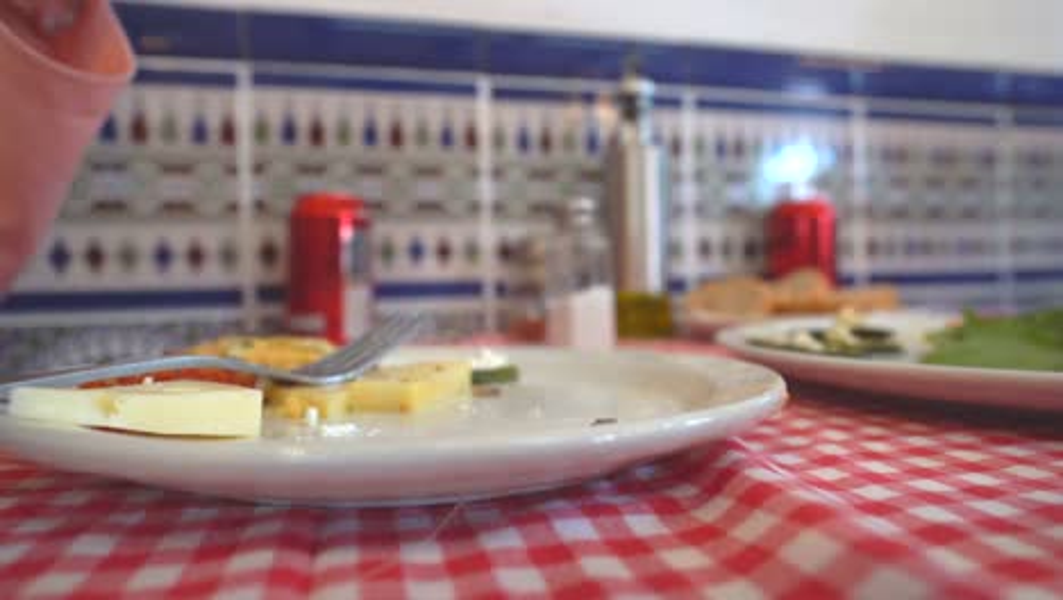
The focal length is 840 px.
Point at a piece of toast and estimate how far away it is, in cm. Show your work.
Pixel: (732, 296)
Edge pixels: (687, 298), (771, 296)
Size in pixels = sqrt((771 - 687)^2 + (298 - 296)^2) = 84 px
Physical size: about 6.3 cm
Depth = focal length * physical size / size in pixels = 840 * 6.3 / 84 = 63.0 cm
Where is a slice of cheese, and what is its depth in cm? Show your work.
Pixel: (148, 407)
Edge pixels: (12, 403), (260, 412)
Size in pixels = sqrt((260 - 12)^2 + (412 - 403)^2) = 248 px
Physical size: about 7.7 cm
Depth = focal length * physical size / size in pixels = 840 * 7.7 / 248 = 26.1 cm
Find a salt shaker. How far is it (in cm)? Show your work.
Pixel: (580, 282)
Edge pixels: (578, 198), (582, 348)
Size in pixels = sqrt((582 - 578)^2 + (348 - 198)^2) = 150 px
Physical size: about 10.6 cm
Depth = focal length * physical size / size in pixels = 840 * 10.6 / 150 = 59.4 cm
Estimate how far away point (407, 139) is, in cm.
75.2
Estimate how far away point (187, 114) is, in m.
0.701
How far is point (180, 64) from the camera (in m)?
0.702
